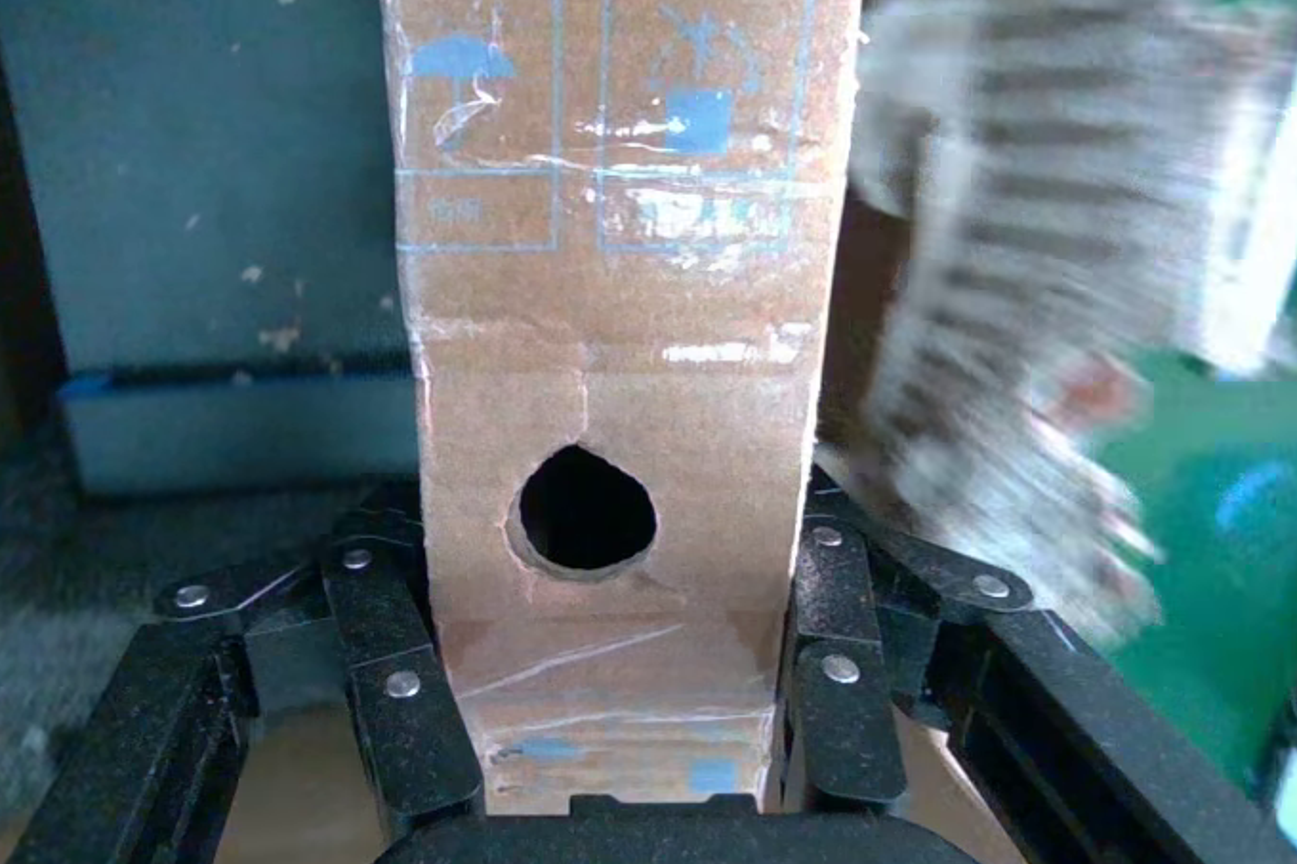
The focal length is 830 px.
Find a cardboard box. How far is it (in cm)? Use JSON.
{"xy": [622, 88], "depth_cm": 9.0}
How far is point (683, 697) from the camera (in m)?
0.118
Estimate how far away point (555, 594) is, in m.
0.112
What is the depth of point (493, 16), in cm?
8.7
